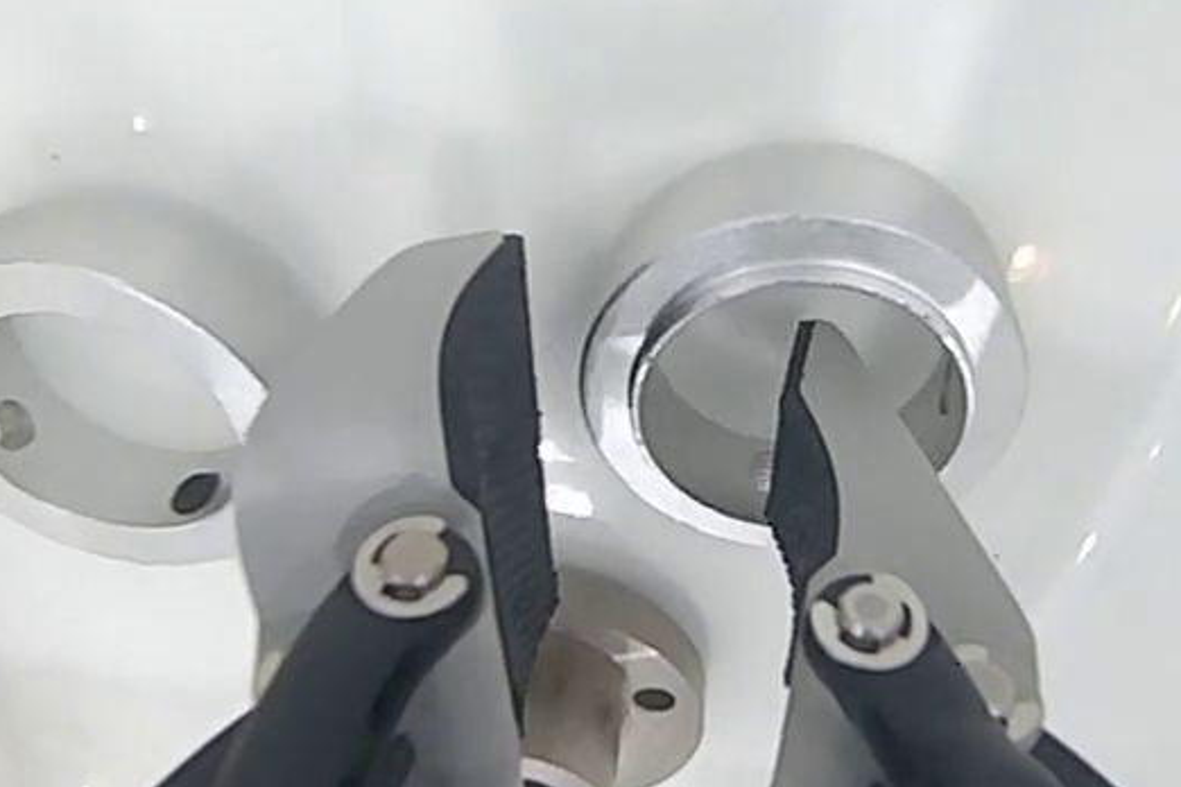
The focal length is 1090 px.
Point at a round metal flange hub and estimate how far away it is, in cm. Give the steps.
Position in the image: (761, 240)
Edge pixels: (582, 392), (1003, 278)
Apparent span = sqrt((1003 - 582)**2 + (392 - 278)**2) = 436 px
True span ~ 4.9 cm
Depth = focal length * true span / apparent span = 1090 * 4.9 / 436 = 12.2 cm
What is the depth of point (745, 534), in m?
0.14
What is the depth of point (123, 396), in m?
0.15
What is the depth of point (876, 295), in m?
0.12
